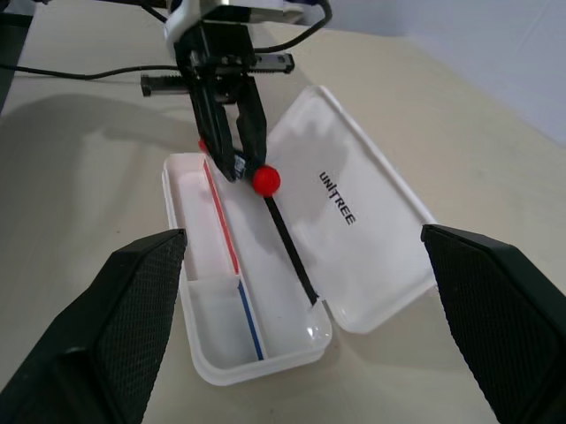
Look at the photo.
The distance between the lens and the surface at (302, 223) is 11.0 in.
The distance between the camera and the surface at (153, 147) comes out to 13.5 in.
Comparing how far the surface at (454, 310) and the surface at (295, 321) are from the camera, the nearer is the surface at (454, 310).
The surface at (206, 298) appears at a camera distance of 9.2 in.
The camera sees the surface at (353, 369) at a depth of 8.5 in.
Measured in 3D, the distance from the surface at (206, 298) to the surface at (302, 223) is 3.8 in.
